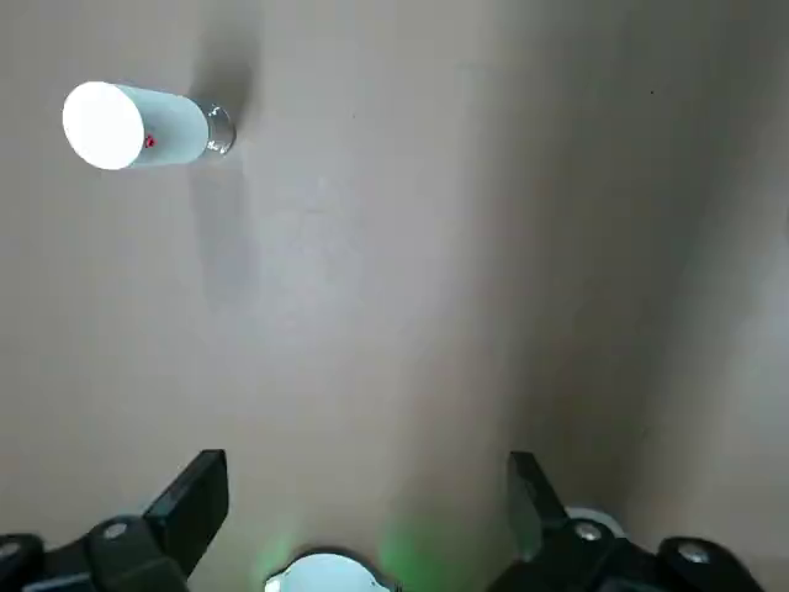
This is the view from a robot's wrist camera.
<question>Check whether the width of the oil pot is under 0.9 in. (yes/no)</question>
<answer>No.</answer>
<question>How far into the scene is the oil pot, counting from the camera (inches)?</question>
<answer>13.2</answer>
